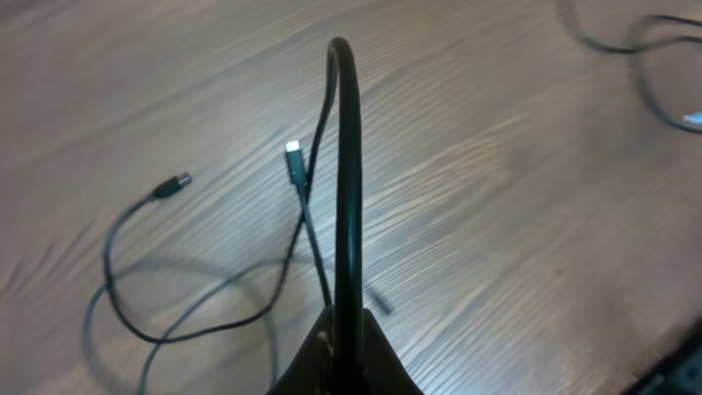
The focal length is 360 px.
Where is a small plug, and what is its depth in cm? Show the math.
Location: (177, 182)
Opposite edges: (152, 196), (190, 176)
Apparent size = √((190 - 152)² + (196 - 176)²) = 43 px
Real size ≈ 4.5 cm
Distance from the camera = focal length · real size / apparent size = 360 · 4.5 / 43 = 37.7 cm
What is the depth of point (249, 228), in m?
0.396
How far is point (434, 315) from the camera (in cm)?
41.4
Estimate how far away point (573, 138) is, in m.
0.480
